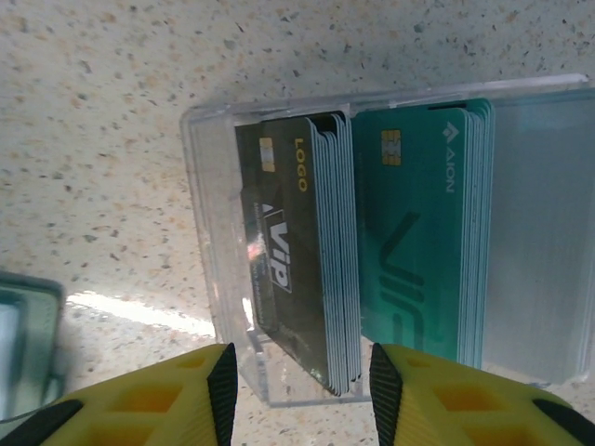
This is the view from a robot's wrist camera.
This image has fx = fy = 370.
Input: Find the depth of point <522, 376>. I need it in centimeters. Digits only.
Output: 11.8
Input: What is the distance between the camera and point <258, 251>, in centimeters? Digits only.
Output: 13.7
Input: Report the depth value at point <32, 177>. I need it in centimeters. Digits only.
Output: 13.7
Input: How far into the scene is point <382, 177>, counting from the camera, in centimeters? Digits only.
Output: 11.8
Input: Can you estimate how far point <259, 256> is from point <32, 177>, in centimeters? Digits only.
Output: 9.2
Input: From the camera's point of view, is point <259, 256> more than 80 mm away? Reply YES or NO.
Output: YES
